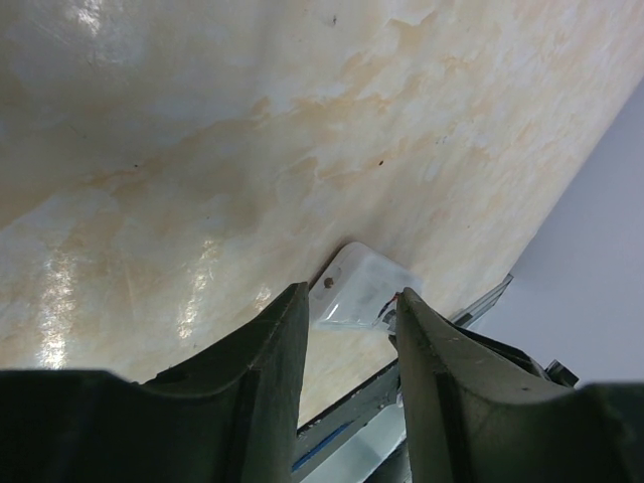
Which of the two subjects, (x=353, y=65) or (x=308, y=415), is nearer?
(x=353, y=65)

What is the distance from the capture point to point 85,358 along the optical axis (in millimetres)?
138

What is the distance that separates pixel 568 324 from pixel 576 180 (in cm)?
26.8

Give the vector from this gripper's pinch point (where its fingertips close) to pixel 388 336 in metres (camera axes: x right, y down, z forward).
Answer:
(0.052, 0.068, 0.248)

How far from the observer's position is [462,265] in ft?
1.49

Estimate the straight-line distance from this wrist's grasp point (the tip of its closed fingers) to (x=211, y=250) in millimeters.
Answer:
50

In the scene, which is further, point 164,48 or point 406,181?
point 406,181

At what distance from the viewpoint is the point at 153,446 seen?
0.141 ft

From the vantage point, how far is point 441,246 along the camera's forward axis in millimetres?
349

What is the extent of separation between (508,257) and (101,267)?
0.64m

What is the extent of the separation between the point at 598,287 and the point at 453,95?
70.1 cm

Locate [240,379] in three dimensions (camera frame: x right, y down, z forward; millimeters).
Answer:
(-13, 23, 72)

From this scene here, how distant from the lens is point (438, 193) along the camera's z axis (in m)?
0.27

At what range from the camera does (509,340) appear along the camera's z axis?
861 mm

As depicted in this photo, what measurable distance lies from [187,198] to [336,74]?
0.06 metres

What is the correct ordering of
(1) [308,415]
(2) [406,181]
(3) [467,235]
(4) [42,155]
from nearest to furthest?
(4) [42,155], (2) [406,181], (1) [308,415], (3) [467,235]

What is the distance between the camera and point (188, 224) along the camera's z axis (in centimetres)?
13.6

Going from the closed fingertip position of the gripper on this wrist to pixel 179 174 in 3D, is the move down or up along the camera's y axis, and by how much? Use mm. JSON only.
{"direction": "up", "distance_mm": 38}

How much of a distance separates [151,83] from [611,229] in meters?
0.82

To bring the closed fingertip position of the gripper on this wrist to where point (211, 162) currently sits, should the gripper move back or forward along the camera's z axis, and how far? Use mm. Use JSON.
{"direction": "back", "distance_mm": 21}

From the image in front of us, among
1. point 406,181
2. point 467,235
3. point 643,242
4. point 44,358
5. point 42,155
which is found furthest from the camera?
point 643,242

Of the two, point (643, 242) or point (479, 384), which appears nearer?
point (479, 384)

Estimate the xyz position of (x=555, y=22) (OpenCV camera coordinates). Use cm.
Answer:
(13.9, -13.0, 24.8)

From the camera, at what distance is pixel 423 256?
33.3cm

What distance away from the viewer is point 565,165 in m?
0.55

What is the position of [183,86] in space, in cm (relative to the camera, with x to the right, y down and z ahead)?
(-3.3, -3.8, 10.7)

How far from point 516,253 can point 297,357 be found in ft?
2.21
